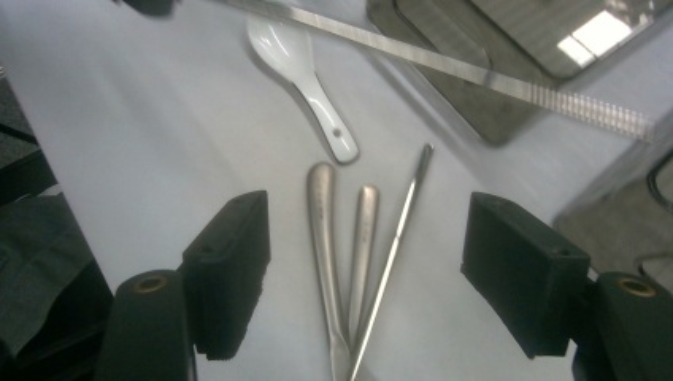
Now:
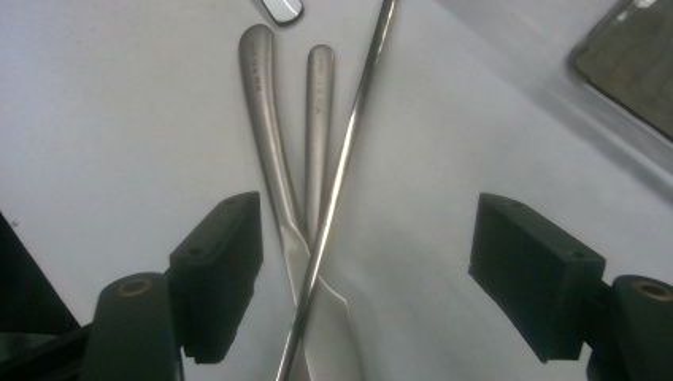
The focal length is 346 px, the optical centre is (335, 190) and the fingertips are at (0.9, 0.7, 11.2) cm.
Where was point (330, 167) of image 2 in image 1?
[370, 287]
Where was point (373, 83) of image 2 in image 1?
[408, 221]
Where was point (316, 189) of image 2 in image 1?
[358, 304]
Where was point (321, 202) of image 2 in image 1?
[361, 315]
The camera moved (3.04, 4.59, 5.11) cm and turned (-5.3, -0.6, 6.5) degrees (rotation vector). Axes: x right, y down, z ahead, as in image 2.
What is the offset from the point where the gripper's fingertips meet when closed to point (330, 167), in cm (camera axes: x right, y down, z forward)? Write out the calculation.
Same point in image 1: (370, 287)
Lens distortion: small
With the camera's turn undone = (370, 287) rotated by (5.3, 0.6, -6.5) degrees = (382, 249)
Disparity in y = 249 - 167 = 82 px
Pixels from centre = 249 - 190 = 59 px
Depth = (focal length * move down - pixels from centre * move ahead) / disparity = (346 * 4.59 - 59 * 5.11) / 82 = (1588.14 - 301.49) / 82 = 1286.65 / 82 = 15.7 cm
Right of the camera = (x - centre x) * depth / focal length = (330 - 335) * 15.7 / 346 = -0.2 cm
Down from the camera = (y - centre y) * depth / focal length = (167 - 190) * 15.7 / 346 = -1.0 cm
Offset = (right, down, depth) - fingertips = (-0.2, -1.0, 15.7) - (0.9, 0.7, 11.2) = (-1.1, -1.7, 4.5) cm
Between the fingers? no
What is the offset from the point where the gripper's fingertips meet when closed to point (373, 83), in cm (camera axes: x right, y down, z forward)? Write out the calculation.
Same point in image 1: (408, 221)
Lens distortion: small
With the camera's turn undone = (408, 221) rotated by (5.3, 0.6, -6.5) degrees = (413, 180)
Disparity in y = 180 - 83 = 97 px
Pixels from centre = 180 - 190 = -10 px
Depth = (focal length * move down - pixels from centre * move ahead) / disparity = (346 * 4.59 - (-10) * 5.11) / 97 = (1588.14 - (-51.1)) / 97 = 1639.24 / 97 = 16.9 cm
Right of the camera = (x - centre x) * depth / focal length = (373 - 335) * 16.9 / 346 = 1.9 cm
Down from the camera = (y - centre y) * depth / focal length = (83 - 190) * 16.9 / 346 = -5.2 cm
Offset = (right, down, depth) - fingertips = (1.9, -5.2, 16.9) - (0.9, 0.7, 11.2) = (1.0, -5.9, 5.7) cm
Between the fingers? no
